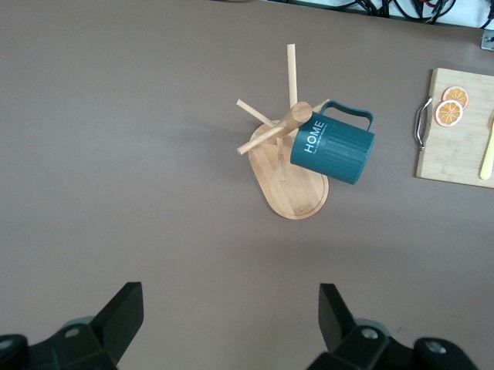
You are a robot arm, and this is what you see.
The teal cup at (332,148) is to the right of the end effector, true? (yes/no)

yes

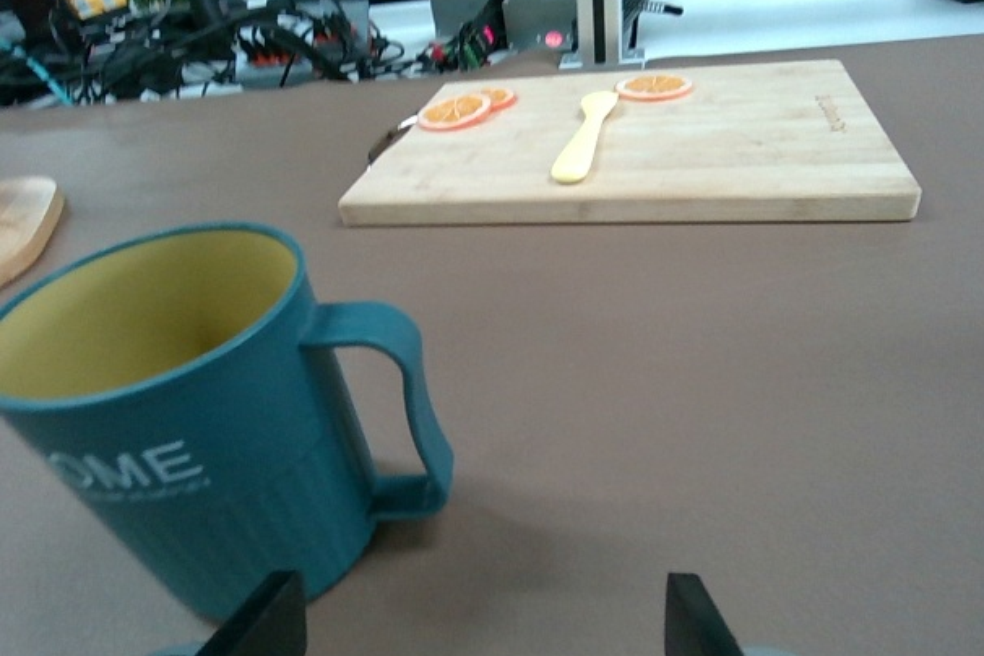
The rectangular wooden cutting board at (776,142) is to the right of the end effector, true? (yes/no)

yes

